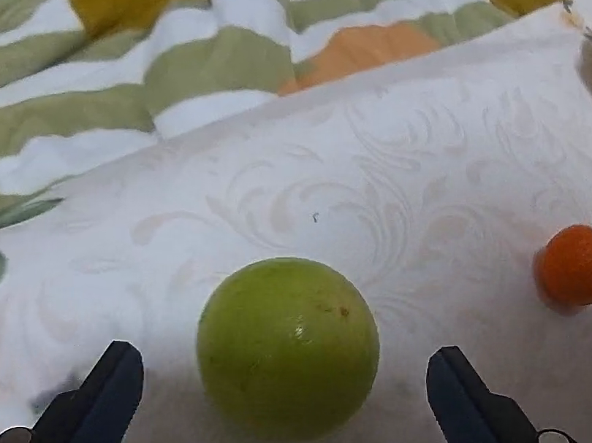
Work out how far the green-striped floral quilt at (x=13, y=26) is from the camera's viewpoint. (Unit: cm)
42.7 centimeters
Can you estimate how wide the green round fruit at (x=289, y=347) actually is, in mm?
49 millimeters
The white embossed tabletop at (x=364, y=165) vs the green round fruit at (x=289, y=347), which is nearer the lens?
the green round fruit
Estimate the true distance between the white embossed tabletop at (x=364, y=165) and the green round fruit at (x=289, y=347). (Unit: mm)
112 millimeters
